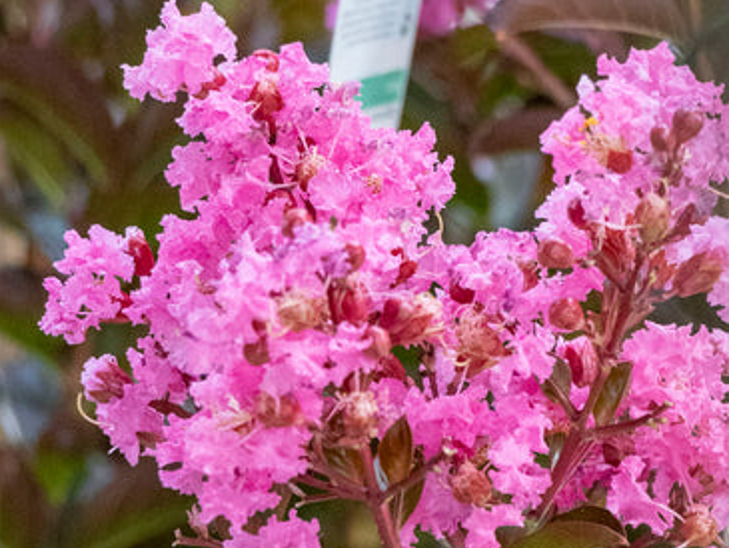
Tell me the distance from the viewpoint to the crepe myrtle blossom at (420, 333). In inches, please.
20.9 inches
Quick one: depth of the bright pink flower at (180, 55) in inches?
21.6 inches
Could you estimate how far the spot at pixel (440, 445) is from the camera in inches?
21.8 inches
